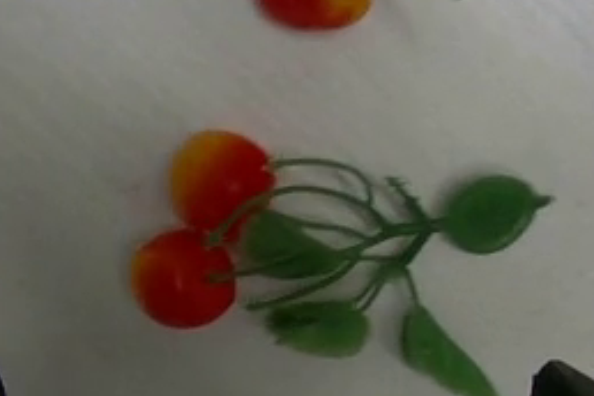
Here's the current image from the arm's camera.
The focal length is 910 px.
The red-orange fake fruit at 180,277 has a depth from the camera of 209 mm.
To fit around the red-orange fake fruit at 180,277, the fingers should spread 24 mm.
